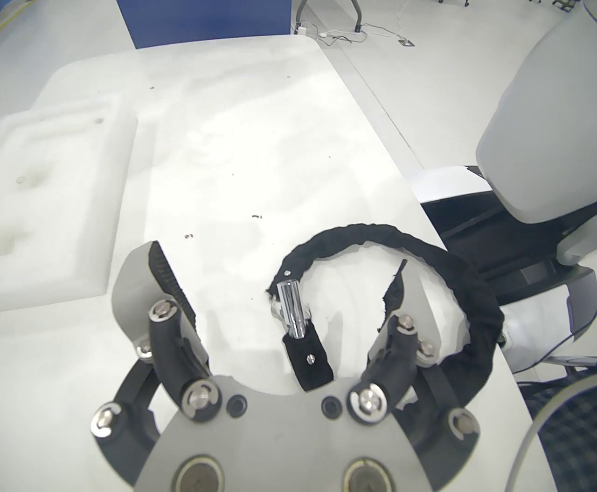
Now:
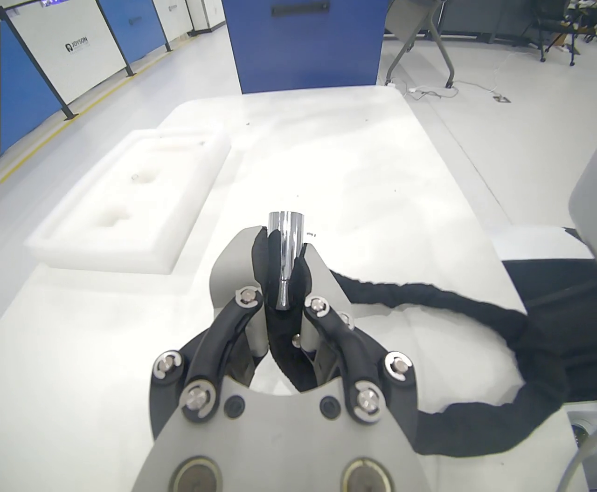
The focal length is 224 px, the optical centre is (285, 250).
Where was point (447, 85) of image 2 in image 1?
[356, 29]
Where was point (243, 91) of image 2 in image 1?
[137, 45]
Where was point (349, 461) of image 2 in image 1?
on the gripper
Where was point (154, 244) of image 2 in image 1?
[75, 266]
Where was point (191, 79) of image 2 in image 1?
[66, 33]
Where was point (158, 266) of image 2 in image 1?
[89, 288]
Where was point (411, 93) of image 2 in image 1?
[322, 38]
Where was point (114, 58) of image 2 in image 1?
out of view
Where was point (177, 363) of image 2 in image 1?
on the gripper
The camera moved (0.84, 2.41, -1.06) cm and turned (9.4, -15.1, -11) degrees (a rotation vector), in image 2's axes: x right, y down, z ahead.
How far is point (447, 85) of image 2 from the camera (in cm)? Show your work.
Same point in image 1: (356, 29)
Lens distortion: too large to triangulate
Estimated depth ≈ 198.9 cm
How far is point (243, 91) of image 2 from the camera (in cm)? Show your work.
Same point in image 1: (137, 45)
Lens distortion: too large to triangulate
Estimated depth ≈ 69.4 cm
